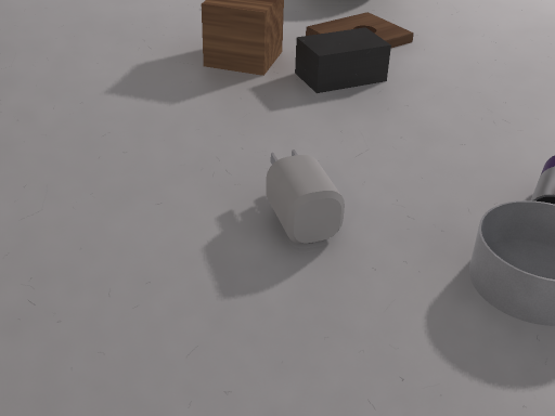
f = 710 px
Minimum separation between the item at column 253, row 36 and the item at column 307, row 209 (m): 0.155
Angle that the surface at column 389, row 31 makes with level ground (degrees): 0
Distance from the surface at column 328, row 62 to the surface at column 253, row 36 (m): 0.063
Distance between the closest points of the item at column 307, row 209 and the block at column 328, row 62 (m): 0.126
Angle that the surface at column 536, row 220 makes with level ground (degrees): 90
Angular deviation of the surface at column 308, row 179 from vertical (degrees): 90
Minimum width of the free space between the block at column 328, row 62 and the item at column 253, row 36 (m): 0.021
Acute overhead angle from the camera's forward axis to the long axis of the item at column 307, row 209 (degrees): 19
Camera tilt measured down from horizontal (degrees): 35
